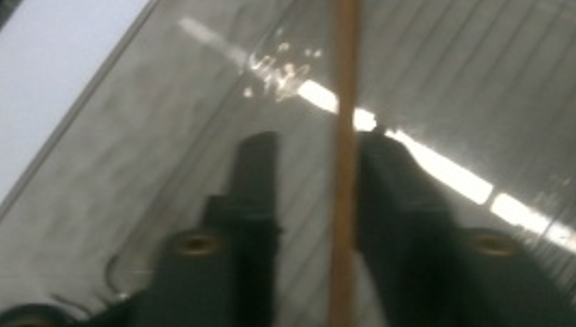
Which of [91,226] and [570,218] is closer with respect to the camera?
[570,218]

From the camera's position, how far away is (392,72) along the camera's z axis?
0.690 ft

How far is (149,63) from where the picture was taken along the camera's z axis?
0.18 m

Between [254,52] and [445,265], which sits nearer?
[445,265]

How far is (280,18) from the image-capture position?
230 millimetres

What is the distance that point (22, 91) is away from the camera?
10.32 inches

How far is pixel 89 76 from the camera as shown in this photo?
254mm

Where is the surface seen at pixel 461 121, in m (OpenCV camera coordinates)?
(0.073, -0.018, 0.198)

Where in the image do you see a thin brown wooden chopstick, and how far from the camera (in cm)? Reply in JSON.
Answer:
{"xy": [344, 41], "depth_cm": 21.5}

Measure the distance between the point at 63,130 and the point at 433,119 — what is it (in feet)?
0.48

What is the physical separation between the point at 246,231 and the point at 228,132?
152 millimetres

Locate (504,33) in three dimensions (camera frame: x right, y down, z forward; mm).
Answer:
(94, -57, 201)

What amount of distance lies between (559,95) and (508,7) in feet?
0.15

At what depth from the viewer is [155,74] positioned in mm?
182

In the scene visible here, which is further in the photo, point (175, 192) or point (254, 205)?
point (175, 192)

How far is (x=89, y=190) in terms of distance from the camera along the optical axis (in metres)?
0.19

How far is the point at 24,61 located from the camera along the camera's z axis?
0.877 ft

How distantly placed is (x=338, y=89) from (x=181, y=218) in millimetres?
94
